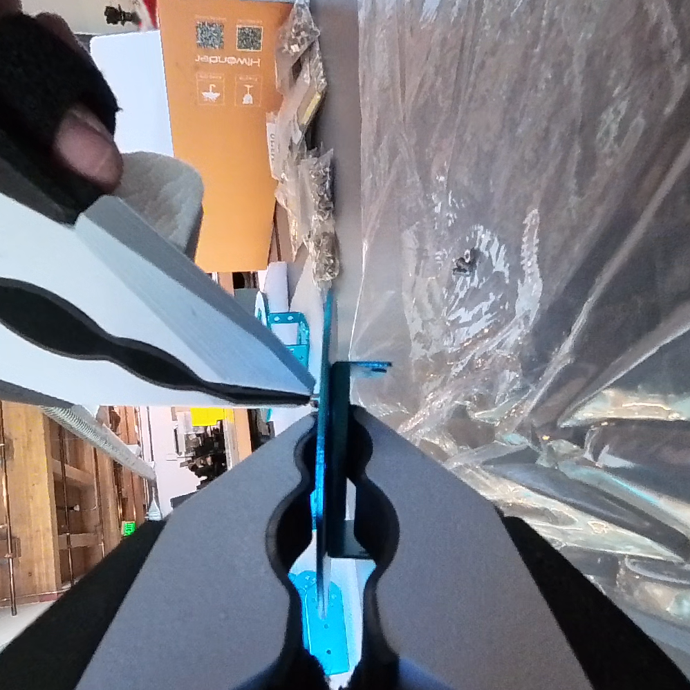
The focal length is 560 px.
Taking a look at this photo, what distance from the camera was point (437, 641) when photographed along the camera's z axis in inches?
2.65

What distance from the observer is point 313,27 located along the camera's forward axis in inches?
14.55

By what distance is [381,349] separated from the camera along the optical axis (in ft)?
0.85

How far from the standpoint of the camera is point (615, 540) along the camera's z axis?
0.12m

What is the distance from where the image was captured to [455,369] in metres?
0.19

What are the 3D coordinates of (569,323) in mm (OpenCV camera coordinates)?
(53, -3, 136)

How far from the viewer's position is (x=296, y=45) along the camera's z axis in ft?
1.24

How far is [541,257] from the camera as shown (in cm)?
14.9

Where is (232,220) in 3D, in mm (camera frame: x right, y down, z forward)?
(-105, -106, 558)

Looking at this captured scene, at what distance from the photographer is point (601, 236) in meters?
0.13

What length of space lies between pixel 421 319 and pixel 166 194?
106mm

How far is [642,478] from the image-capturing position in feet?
0.36

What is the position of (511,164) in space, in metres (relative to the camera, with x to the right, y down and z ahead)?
(0.045, -0.045, 0.164)
